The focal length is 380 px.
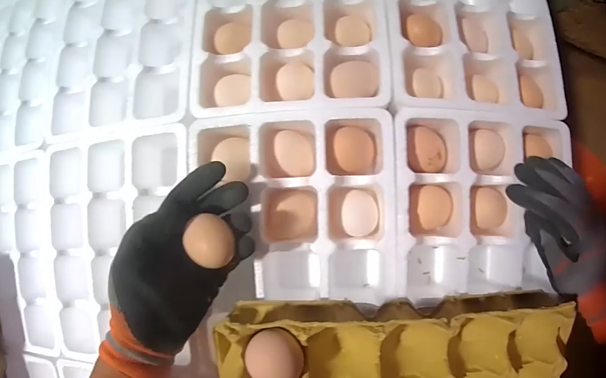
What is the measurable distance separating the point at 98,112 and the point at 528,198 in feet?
1.374

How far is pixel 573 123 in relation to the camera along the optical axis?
1.074 m

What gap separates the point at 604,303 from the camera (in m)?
0.240

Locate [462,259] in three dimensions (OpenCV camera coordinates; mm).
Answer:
(143, 61, 315)

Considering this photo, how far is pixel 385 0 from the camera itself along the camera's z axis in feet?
1.096

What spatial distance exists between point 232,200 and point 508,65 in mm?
290

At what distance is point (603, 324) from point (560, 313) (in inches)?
3.19

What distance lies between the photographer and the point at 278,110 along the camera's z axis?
0.333 m

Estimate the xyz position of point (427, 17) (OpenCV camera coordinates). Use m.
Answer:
(0.122, -0.180, 0.345)

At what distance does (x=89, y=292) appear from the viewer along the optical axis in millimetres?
345

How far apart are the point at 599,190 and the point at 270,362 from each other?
135.9cm

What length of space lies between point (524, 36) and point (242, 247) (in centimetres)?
37.4

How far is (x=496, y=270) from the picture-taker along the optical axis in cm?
35.6

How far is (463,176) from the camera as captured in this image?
317 millimetres

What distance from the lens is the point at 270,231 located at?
1.146ft

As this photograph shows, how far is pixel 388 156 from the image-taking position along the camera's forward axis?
1.065 feet

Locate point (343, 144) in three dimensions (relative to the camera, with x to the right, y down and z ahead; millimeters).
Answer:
(37, -41, 346)
